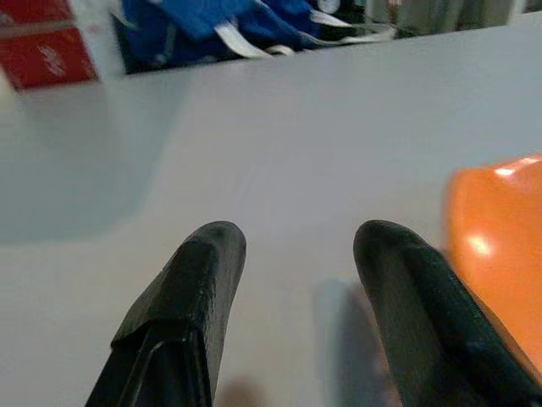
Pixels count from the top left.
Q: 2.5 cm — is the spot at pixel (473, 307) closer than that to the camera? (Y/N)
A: N.
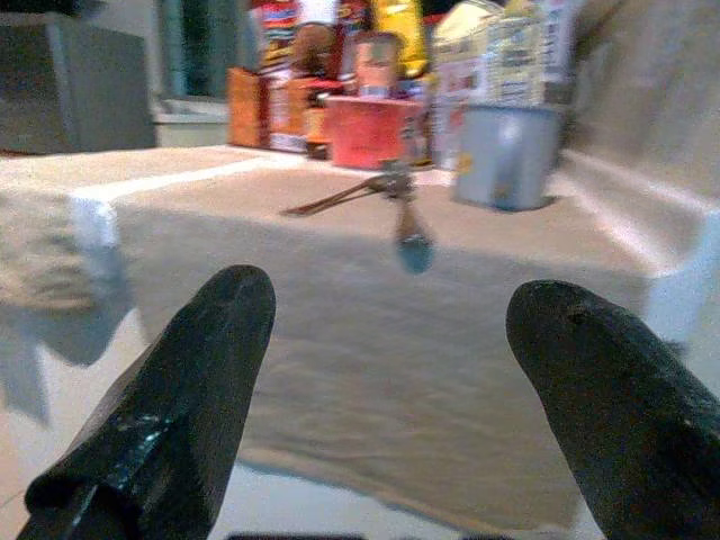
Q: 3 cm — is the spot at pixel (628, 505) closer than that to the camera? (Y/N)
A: N.
